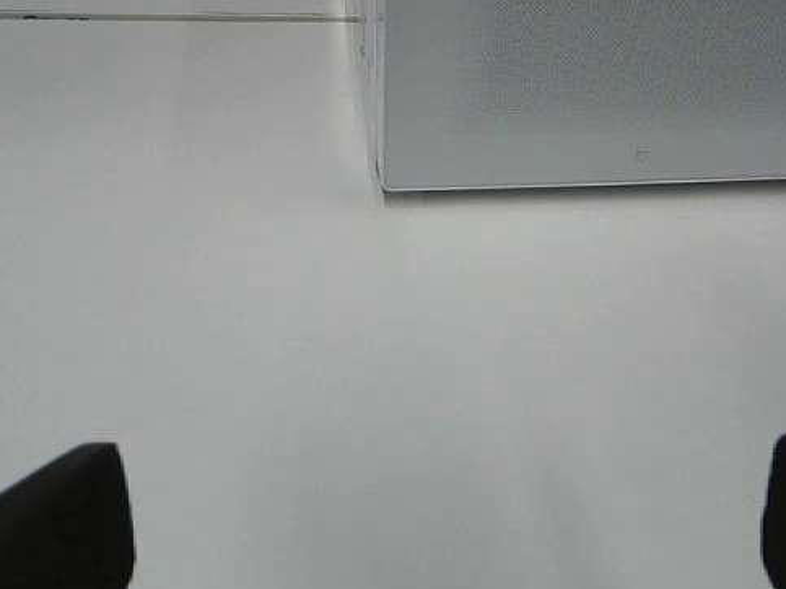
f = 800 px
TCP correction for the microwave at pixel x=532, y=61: 52 mm right / 31 mm up.
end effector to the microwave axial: 381 mm.
